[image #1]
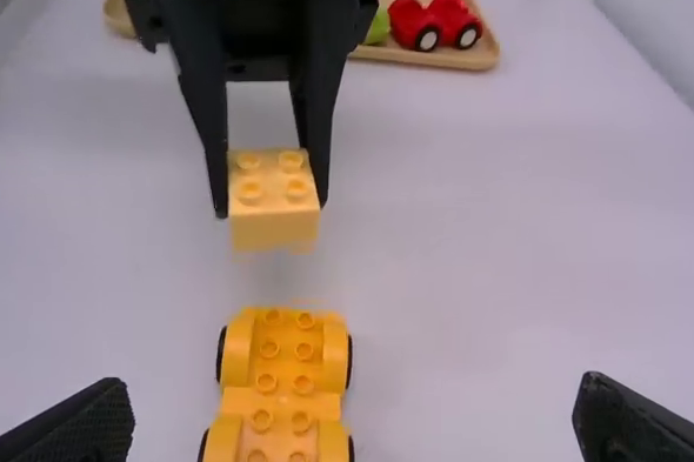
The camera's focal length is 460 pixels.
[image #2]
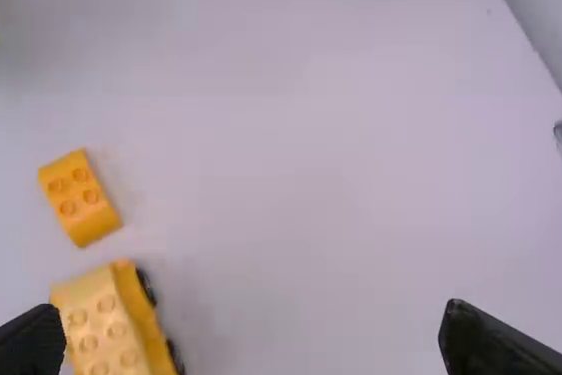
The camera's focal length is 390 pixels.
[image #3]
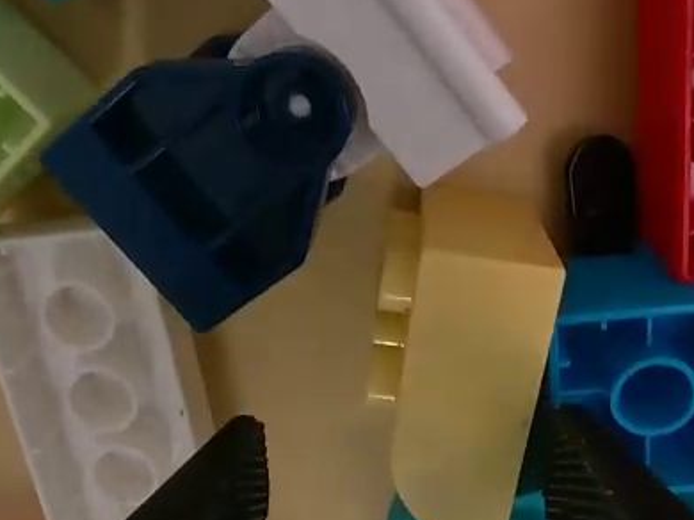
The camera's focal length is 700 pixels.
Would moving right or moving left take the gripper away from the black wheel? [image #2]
Right
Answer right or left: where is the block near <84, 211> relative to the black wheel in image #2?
Left
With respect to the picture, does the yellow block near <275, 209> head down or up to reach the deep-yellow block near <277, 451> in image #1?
Down
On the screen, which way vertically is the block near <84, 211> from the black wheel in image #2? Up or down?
Up
